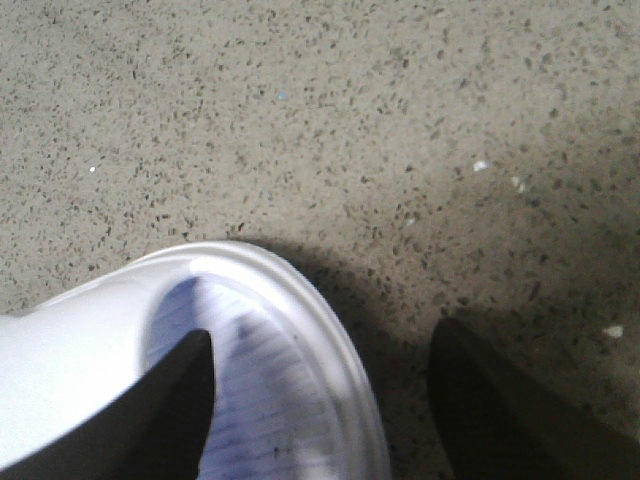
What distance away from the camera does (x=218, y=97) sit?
183mm

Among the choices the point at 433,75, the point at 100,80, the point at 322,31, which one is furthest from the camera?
the point at 100,80

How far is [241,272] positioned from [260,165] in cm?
4.7

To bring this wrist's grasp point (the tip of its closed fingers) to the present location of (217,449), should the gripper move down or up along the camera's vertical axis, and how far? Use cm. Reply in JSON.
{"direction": "down", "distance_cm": 2.8}

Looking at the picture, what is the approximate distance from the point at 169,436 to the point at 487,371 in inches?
2.23

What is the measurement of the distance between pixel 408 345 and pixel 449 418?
0.032 meters

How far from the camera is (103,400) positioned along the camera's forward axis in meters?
0.121

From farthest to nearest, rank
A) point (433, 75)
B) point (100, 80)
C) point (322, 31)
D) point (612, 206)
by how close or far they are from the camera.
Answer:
1. point (100, 80)
2. point (322, 31)
3. point (433, 75)
4. point (612, 206)

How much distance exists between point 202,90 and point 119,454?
0.481 feet

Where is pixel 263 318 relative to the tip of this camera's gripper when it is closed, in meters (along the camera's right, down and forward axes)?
(-0.017, -0.008, 0.014)

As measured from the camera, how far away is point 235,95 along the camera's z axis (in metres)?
0.179

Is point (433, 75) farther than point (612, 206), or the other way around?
point (433, 75)

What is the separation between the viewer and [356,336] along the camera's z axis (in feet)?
0.461

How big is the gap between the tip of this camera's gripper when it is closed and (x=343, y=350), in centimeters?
0.7

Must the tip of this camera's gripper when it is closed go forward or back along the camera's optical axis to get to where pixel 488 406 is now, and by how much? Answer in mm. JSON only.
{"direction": "back", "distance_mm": 34}

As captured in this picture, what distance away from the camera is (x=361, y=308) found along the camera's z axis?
14.2cm

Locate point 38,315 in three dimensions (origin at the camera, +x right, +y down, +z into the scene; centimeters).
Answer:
(-8.4, 2.5, 14.5)

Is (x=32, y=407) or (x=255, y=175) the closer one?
(x=32, y=407)

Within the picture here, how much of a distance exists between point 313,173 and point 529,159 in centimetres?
6.4

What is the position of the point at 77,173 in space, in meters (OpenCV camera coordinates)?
(-0.103, -0.023, 0.206)

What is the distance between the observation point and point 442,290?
5.26 inches

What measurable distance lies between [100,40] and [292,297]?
16.3cm

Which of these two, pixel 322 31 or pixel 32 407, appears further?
pixel 322 31

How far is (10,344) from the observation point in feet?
0.458

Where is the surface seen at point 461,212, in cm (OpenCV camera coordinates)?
(3.8, -0.5, 13.6)

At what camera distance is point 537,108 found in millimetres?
134

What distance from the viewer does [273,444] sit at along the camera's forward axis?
0.128 meters
